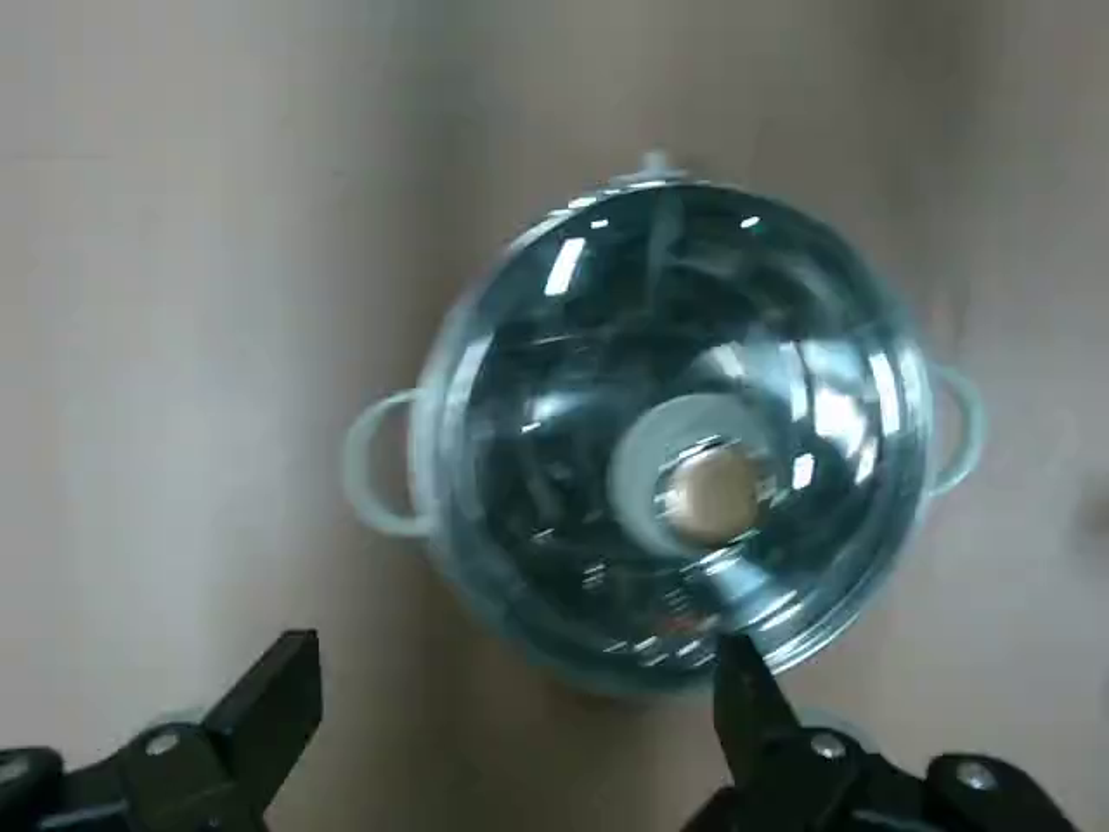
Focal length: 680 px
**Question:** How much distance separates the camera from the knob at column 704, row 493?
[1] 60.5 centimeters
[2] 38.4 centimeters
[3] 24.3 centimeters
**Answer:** [3] 24.3 centimeters

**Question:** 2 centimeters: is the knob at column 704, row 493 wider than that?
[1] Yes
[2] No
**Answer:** [1] Yes

